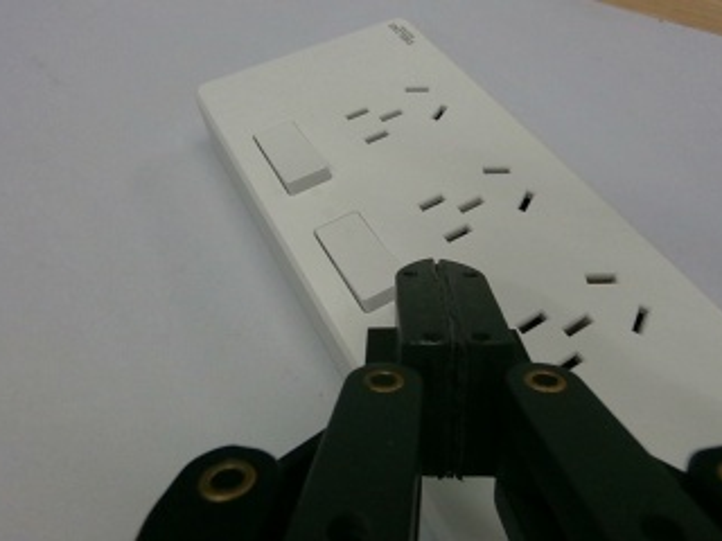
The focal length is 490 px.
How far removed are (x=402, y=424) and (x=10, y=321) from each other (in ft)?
0.469

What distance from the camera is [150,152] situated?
19.0 cm

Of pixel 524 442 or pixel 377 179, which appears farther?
pixel 377 179

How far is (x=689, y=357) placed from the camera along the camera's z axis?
108 millimetres

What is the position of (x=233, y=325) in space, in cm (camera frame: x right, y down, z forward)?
(-3.7, 1.6, 14.8)

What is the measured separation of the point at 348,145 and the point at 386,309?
5.8 centimetres

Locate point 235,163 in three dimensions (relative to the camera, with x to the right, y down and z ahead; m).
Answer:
(-0.038, -0.033, 0.152)

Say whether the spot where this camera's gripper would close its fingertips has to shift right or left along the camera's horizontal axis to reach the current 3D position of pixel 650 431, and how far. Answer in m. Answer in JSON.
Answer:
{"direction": "right", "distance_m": 0.045}

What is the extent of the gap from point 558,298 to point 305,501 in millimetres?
89

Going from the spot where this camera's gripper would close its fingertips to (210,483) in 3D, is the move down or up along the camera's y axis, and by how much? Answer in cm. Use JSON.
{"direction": "down", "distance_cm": 1.8}

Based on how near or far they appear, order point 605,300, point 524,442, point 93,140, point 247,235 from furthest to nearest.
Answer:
point 93,140
point 247,235
point 605,300
point 524,442

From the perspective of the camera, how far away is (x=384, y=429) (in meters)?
0.061

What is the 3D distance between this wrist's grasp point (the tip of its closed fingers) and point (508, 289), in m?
0.022

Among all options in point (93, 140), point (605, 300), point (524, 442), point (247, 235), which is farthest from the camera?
point (93, 140)

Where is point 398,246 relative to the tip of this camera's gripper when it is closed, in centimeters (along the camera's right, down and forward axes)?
(-0.7, -1.3, 1.8)

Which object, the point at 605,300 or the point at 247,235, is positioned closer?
the point at 605,300

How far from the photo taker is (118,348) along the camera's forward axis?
0.480ft

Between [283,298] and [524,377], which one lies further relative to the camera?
[283,298]

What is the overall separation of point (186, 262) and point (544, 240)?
0.362 ft

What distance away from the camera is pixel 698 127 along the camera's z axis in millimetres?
182

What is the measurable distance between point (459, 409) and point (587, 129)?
0.152 m

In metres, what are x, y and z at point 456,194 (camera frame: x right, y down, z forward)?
(0.027, -0.021, 0.138)

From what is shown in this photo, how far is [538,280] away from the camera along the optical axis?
121mm

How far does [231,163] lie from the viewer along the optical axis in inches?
6.11

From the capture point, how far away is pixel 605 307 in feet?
0.380

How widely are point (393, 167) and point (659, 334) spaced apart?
8.3cm

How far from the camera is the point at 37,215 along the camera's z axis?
176mm
